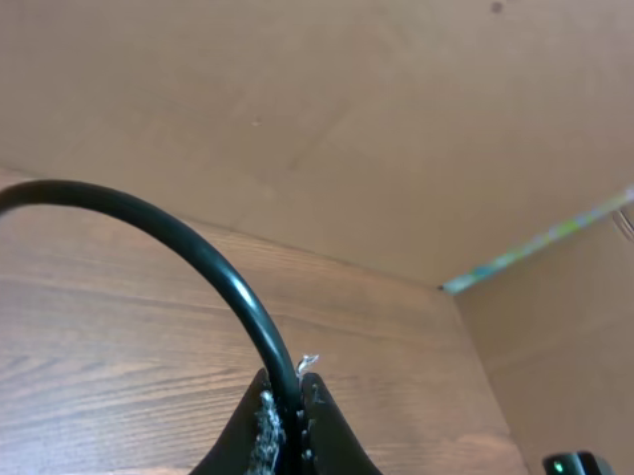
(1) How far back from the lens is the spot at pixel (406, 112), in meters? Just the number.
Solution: 0.638
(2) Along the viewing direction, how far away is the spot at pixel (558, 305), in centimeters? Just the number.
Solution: 103.7
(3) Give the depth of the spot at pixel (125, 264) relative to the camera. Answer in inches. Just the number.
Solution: 23.2
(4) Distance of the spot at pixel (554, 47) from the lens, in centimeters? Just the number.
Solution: 60.5
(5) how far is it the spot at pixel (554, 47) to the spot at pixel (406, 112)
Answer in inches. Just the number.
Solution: 8.4
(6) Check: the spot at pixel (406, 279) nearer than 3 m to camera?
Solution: Yep.
